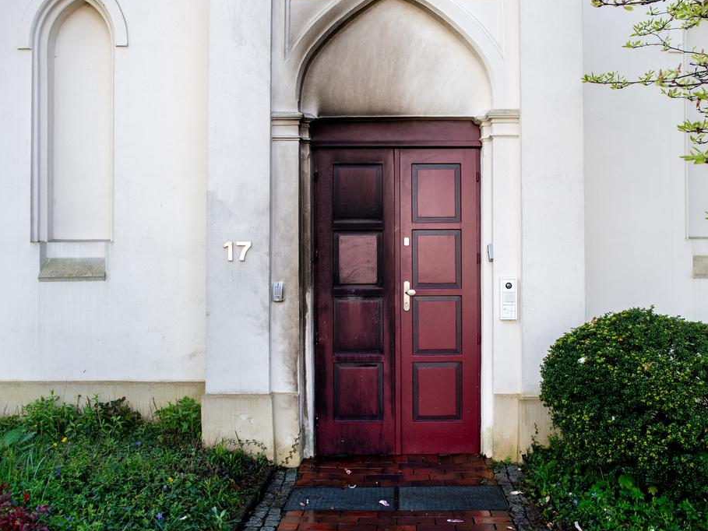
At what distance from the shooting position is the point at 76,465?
4699 millimetres

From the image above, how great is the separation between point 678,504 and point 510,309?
6.54 feet

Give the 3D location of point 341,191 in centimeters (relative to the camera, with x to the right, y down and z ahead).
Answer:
(-11, -69, 583)

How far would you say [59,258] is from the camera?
6.27m

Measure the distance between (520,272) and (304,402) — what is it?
226 centimetres

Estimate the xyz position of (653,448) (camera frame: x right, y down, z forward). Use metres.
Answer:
(1.95, 1.19, 3.94)

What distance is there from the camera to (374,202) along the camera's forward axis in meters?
5.82

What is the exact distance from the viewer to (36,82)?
6.23 m

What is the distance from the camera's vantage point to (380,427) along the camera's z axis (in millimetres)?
5747

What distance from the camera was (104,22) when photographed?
632 cm

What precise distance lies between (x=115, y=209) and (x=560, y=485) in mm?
4639

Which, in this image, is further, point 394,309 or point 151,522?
point 394,309

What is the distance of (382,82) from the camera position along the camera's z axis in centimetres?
574

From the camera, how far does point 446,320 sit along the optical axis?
5.75 meters

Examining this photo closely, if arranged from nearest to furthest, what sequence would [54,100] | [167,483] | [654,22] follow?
[654,22]
[167,483]
[54,100]

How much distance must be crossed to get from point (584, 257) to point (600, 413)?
1.64 m

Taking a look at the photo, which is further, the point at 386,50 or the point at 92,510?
the point at 386,50

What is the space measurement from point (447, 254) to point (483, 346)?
2.99 ft

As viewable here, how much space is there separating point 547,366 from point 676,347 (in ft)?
3.25

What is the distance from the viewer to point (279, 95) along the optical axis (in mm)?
5630

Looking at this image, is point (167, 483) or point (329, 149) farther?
point (329, 149)

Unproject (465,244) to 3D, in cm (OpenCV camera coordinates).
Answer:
(104, -19, 574)

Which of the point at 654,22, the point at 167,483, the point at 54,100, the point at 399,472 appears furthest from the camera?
the point at 54,100
